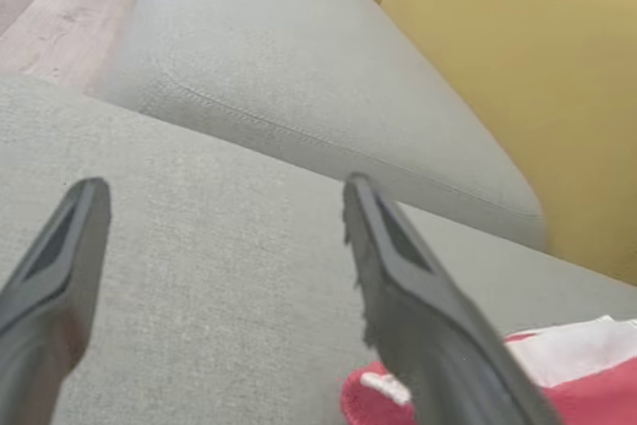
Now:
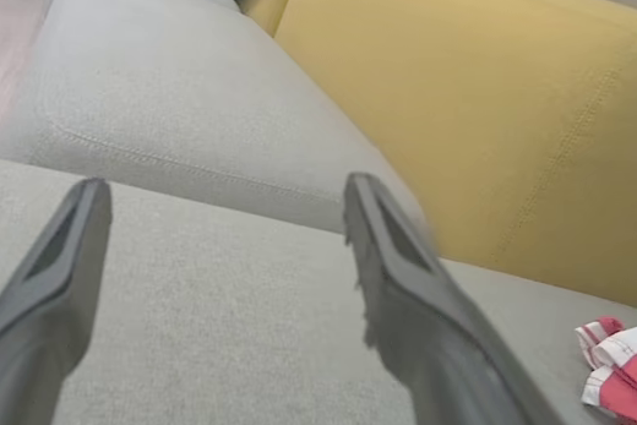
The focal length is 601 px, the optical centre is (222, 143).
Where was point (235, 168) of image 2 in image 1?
[349, 140]
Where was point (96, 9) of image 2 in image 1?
out of view
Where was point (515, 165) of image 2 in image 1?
out of view
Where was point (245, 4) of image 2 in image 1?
out of view
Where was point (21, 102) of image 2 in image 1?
[134, 50]
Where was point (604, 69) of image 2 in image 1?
out of view
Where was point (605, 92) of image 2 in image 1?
out of view
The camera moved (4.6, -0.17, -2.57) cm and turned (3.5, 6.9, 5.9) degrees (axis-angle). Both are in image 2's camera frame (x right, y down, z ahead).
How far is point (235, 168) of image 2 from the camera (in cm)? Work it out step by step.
Match in image 1: (349, 140)
Lens distortion: small
Without the rotation = (349, 140) rotated by (-3.5, -6.9, -5.9) degrees = (276, 167)
Shift in x = 276 − 235 = 41 px
Pixels from centre = 276 − 222 = 54 px
Depth = (focal length × move right − pixels from centre × move ahead) ÷ shift = (601 × 4.6 − 54 × (-2.57)) ÷ 41 = (2764.6 − (-138.78)) ÷ 41 = 2903.38 ÷ 41 = 70.8 cm
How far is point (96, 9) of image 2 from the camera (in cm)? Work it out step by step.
Match in image 1: out of view, so can't triangulate
Depth ≈ 110.7 cm
